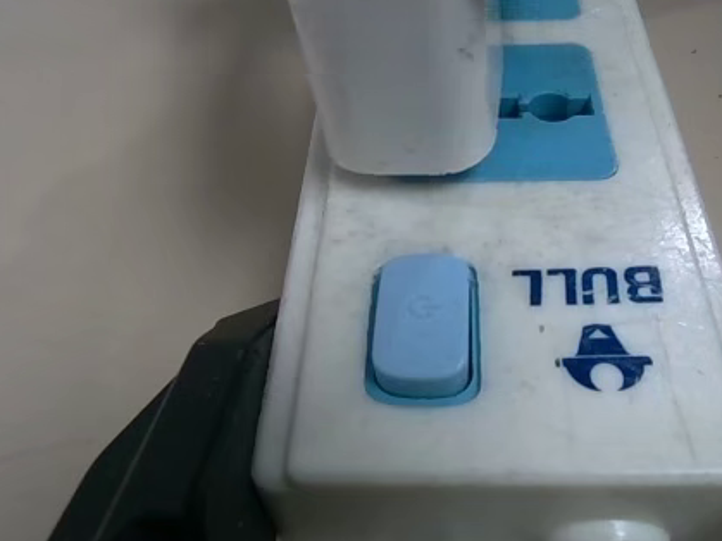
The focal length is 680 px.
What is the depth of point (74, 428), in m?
0.107
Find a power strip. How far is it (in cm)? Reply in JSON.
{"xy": [602, 250], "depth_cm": 8.7}
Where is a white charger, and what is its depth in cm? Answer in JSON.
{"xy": [386, 9], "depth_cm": 7.0}
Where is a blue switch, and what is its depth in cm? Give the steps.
Position in the image: (424, 328)
Endpoints: (374, 326), (471, 326)
Size in pixels = 471 − 374 = 97 px
True size ≈ 1.1 cm
Depth = focal length × true size ÷ size in pixels = 680 × 1.1 ÷ 97 = 7.7 cm
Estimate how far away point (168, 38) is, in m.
0.173
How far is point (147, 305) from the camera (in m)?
0.122
